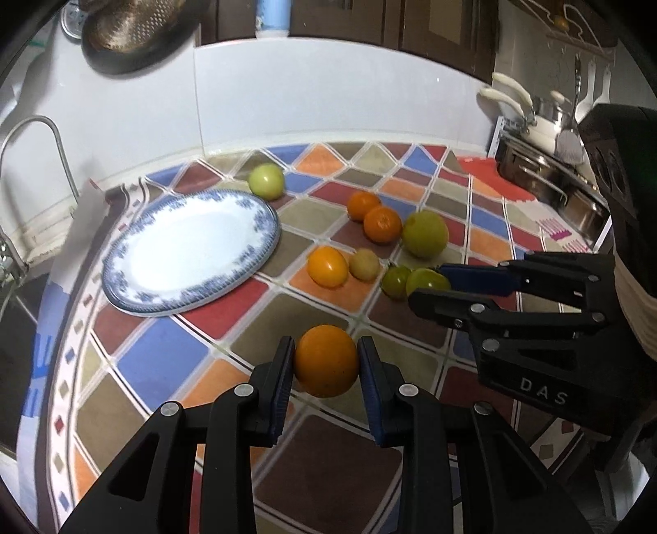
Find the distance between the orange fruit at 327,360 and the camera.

104 mm

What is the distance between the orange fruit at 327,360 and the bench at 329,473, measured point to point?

79 mm

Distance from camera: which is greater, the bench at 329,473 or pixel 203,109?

pixel 203,109

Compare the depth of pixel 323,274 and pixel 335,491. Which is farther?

pixel 323,274

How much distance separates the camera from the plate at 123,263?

220 mm

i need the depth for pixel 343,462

121 mm

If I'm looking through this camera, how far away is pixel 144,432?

50 mm

